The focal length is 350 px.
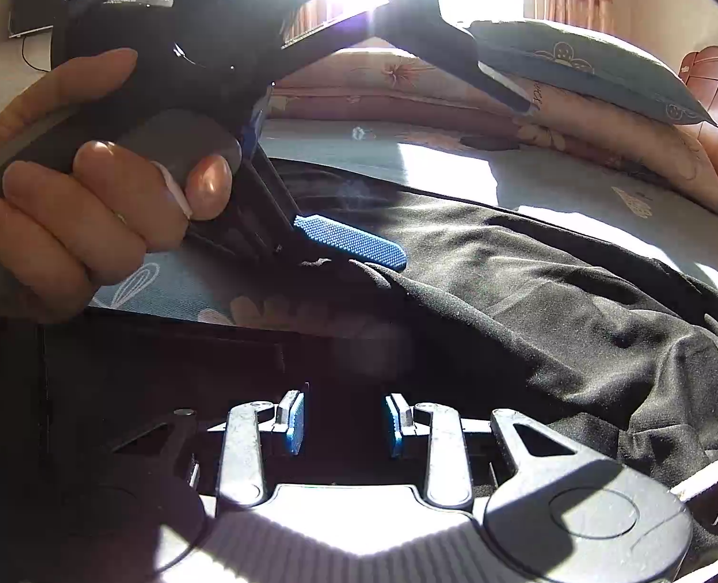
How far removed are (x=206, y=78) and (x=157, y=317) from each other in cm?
15.7

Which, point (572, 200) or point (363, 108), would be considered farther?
point (363, 108)

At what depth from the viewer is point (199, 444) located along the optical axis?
72mm

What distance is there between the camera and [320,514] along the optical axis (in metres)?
0.05

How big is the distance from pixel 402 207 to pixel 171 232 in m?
0.28

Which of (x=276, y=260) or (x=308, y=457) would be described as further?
(x=276, y=260)

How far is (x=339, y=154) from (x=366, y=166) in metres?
0.08

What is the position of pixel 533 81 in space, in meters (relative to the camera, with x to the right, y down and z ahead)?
(0.396, -0.477, 0.626)

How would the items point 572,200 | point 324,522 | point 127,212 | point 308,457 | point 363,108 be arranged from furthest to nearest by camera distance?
point 363,108 > point 572,200 > point 308,457 > point 127,212 > point 324,522

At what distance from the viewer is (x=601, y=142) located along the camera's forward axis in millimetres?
632

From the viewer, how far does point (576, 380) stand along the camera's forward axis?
0.15 meters

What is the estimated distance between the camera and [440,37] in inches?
3.46

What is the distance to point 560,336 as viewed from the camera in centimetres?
19.4

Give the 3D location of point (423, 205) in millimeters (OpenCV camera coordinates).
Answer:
(66, -88, 351)

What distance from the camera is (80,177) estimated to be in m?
0.08

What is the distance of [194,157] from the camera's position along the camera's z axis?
0.10m

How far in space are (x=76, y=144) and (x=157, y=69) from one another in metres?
0.04

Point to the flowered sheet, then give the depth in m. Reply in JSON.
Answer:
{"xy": [177, 286], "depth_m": 0.236}
